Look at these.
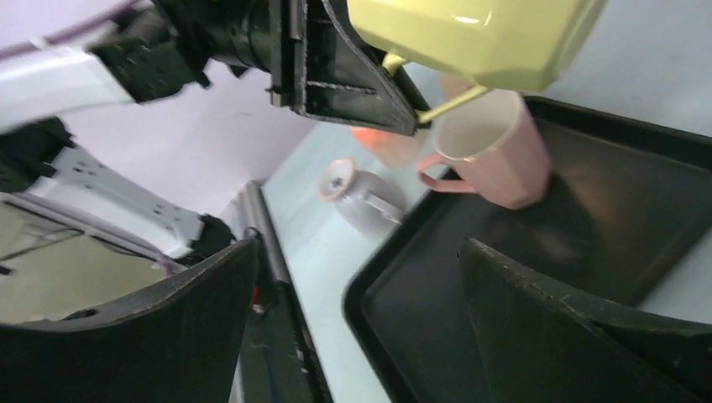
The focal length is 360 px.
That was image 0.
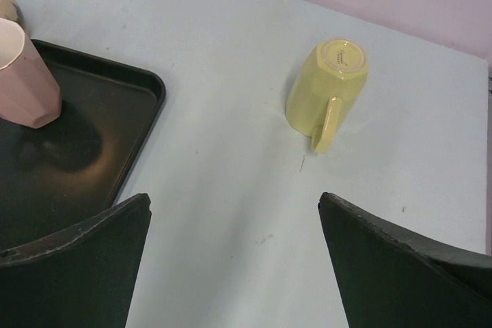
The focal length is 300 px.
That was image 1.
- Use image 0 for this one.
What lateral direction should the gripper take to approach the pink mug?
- Right
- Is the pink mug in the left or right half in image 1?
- Left
